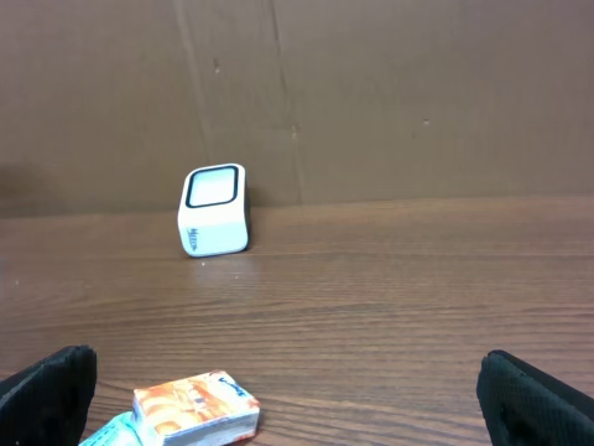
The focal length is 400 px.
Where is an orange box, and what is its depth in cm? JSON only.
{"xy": [197, 410], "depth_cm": 26.4}
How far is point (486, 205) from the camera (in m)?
0.551
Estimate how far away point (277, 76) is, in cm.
57.3
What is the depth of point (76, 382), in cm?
8.8
